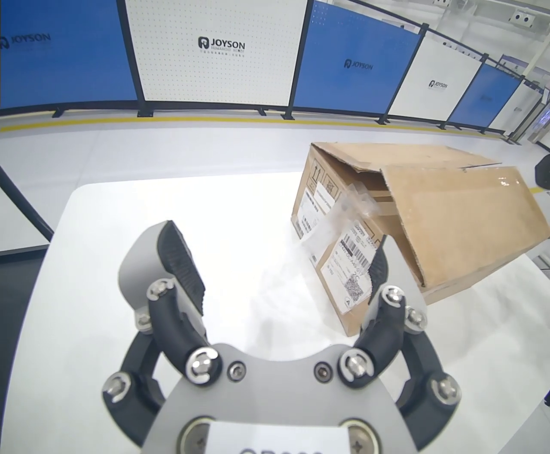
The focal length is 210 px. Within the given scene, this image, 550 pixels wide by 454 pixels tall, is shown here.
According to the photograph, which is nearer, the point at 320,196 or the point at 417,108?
the point at 320,196

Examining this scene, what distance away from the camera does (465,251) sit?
0.20 m

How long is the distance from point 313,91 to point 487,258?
2.66 metres

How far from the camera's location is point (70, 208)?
349mm

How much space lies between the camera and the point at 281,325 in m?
0.29

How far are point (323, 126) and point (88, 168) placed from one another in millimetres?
2353

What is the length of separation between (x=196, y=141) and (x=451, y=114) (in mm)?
4007

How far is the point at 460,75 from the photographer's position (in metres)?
2.74

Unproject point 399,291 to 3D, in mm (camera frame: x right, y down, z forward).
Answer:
(50, 27, 85)

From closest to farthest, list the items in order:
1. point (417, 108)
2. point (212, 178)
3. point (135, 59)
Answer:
1. point (212, 178)
2. point (135, 59)
3. point (417, 108)

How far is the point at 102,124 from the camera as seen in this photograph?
173.9 centimetres

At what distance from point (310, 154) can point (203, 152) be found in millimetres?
1665

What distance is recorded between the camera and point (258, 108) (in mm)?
2287

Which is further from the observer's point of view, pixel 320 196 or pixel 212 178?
pixel 212 178

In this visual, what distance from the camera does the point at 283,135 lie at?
218.3cm

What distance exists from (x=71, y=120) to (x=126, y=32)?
89.8 cm

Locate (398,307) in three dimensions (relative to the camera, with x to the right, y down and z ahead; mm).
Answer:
(47, 32, 79)

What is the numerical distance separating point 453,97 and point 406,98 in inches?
38.80

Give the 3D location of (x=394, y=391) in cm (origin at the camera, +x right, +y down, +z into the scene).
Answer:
(14.7, 21.3, 25.0)

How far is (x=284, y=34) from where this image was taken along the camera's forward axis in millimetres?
1827

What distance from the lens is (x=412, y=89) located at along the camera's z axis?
2.72 meters

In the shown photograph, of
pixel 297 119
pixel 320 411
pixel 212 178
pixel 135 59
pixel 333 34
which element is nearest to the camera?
pixel 320 411

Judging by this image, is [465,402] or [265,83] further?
[265,83]
